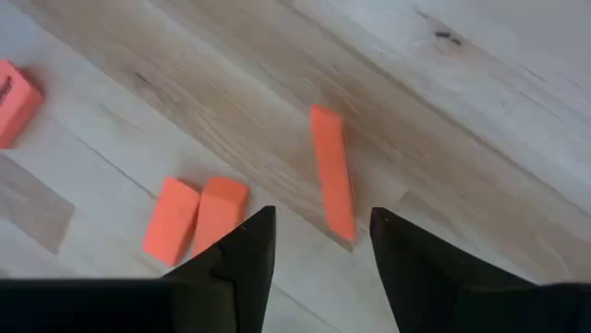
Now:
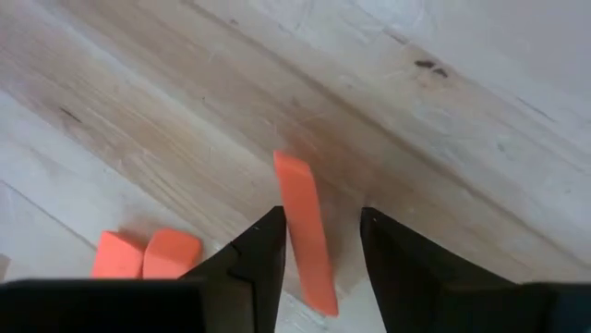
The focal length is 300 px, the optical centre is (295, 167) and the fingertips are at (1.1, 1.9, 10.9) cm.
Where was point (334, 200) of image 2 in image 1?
[362, 147]
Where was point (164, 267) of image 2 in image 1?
[218, 207]
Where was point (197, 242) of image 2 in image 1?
[245, 187]
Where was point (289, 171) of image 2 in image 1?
[322, 123]
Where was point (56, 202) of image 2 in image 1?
[123, 155]
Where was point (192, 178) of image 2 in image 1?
[243, 131]
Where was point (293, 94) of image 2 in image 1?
[333, 59]
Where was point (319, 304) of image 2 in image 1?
[341, 235]
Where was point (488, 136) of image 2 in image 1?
[493, 94]
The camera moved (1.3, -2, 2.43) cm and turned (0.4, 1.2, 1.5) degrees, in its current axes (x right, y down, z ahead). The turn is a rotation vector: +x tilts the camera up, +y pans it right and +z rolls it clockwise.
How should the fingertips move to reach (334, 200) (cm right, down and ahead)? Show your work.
In image 1: (362, 147)
Lens distortion: small
With the camera's turn undone = (362, 147) rotated by (-0.4, -1.2, -1.5) degrees = (355, 148)
Shift in y = 148 - 200 = -52 px
Pixels from centre = 148 - 167 = -19 px
Depth = (focal length * move down - pixels from centre * move ahead) / shift = (300 * (-2) - (-19) * 2.43) / (-52) = (-600 - (-46.17)) / (-52) = -553.83 / (-52) = 10.7 cm
Right of the camera = (x - centre x) * depth / focal length = (334 - 295) * 10.7 / 300 = 1.4 cm
Down from the camera = (y - centre y) * depth / focal length = (200 - 167) * 10.7 / 300 = 1.2 cm
Offset = (right, down, depth) - fingertips = (1.4, 1.2, 10.7) - (1.1, 1.9, 10.9) = (0.3, -0.7, -0.2) cm
Would closing now pinch that exact spot? yes
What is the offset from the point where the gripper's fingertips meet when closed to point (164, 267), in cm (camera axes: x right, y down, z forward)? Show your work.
In image 1: (218, 207)
Lens distortion: small
With the camera's turn undone = (218, 207) rotated by (-0.4, -1.2, -1.5) degrees = (212, 211)
Shift in y = 211 - 267 = -56 px
Pixels from centre = 211 - 167 = 44 px
Depth = (focal length * move down - pixels from centre * move ahead) / shift = (300 * (-2) - 44 * 2.43) / (-56) = (-600 - 106.92) / (-56) = -706.92 / (-56) = 12.6 cm
Right of the camera = (x - centre x) * depth / focal length = (164 - 295) * 12.6 / 300 = -5.5 cm
Down from the camera = (y - centre y) * depth / focal length = (267 - 167) * 12.6 / 300 = 4.2 cm
Offset = (right, down, depth) - fingertips = (-5.5, 4.2, 12.6) - (1.1, 1.9, 10.9) = (-6.6, 2.3, 1.7) cm
Would closing now pinch that exact spot? no
